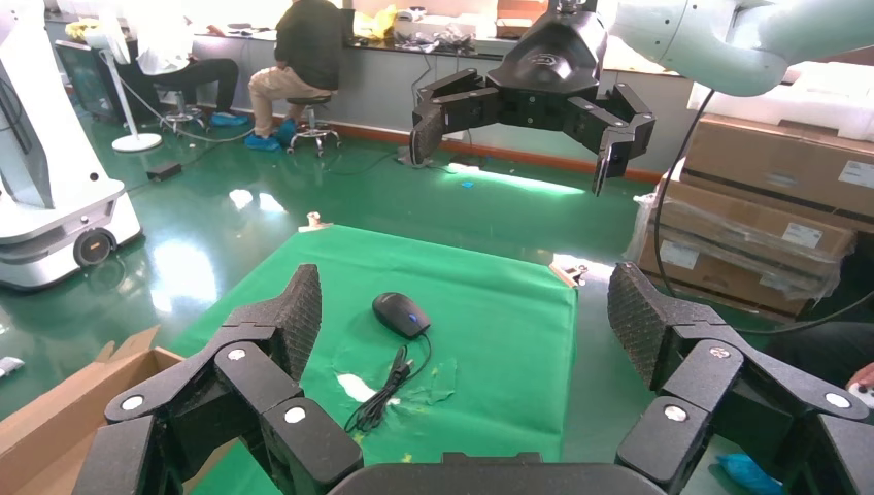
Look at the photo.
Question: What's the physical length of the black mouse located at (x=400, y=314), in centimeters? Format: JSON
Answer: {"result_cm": 9.6}

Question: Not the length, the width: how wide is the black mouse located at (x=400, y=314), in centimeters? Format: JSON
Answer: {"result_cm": 6.1}

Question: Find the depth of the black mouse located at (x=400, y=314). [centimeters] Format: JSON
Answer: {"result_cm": 73.3}

